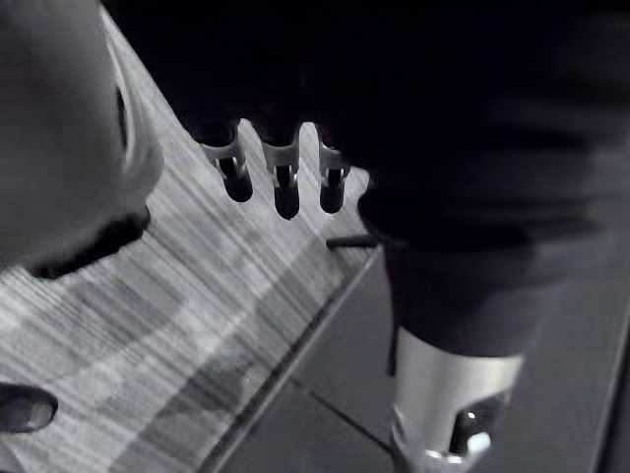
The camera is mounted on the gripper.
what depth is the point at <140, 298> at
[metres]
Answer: 0.537 m
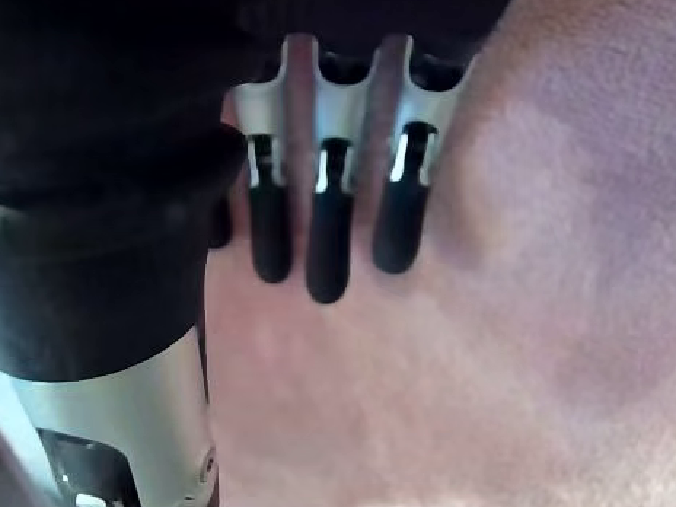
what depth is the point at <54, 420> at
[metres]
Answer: 0.076 m
